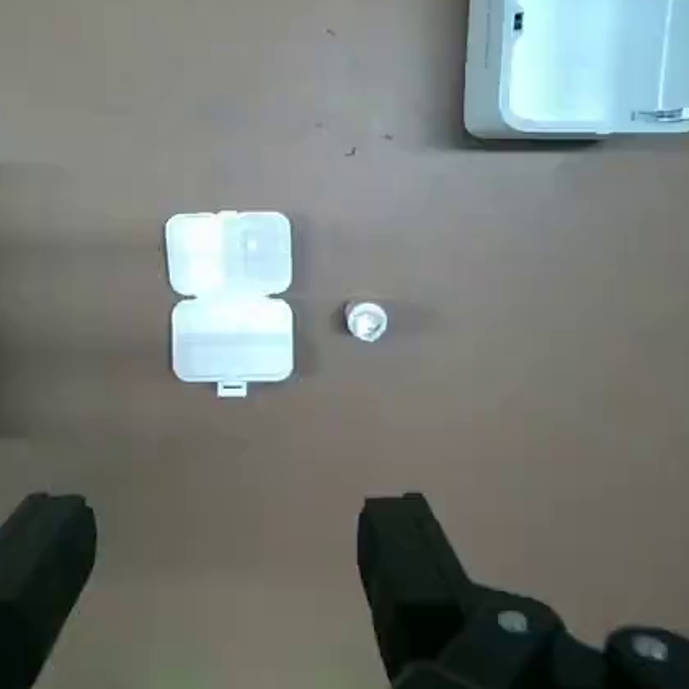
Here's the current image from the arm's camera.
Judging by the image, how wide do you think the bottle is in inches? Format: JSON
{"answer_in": 1.5}
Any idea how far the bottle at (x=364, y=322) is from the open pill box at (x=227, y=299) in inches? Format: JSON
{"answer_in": 5.0}
